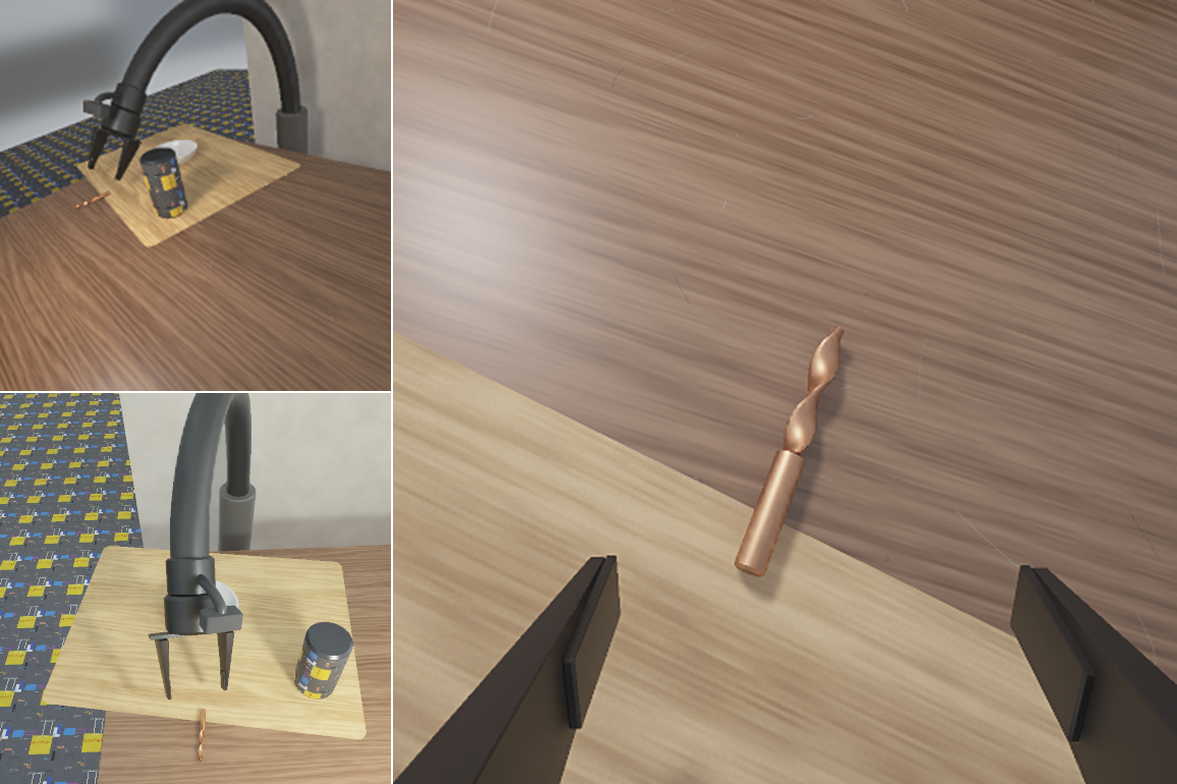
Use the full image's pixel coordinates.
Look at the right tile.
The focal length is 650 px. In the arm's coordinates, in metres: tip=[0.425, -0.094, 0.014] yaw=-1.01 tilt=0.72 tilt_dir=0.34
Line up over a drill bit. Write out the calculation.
Drill bit: pixel (787, 463)
Going straight down, the gripper lands at: (771, 599)
Offset right in the picture ≈ 0.002 m
Offset up in the picture ≈ 0.037 m
Picture right, in the arm's axes = (cos(yaw), sin(yaw)) = (cos(-1.01), sin(-1.01)) = (0.532, -0.847)
Picture up, in the arm's axes = (-sin(yaw), cos(yaw)) = (0.847, 0.532)
Move = offset right × picture right + offset up × picture up = 0.002 × (0.532, -0.847) + 0.037 × (0.847, 0.532) = (0.032, 0.018) m
Target = tip + move = (0.425, -0.094) + (0.032, 0.018) = (0.457, -0.076) m
Distance to move = √(0.032² + 0.018²) = 0.037 m
Lined up before moving (within 0.02 m)? 0.037 ≥ 0.02, so no
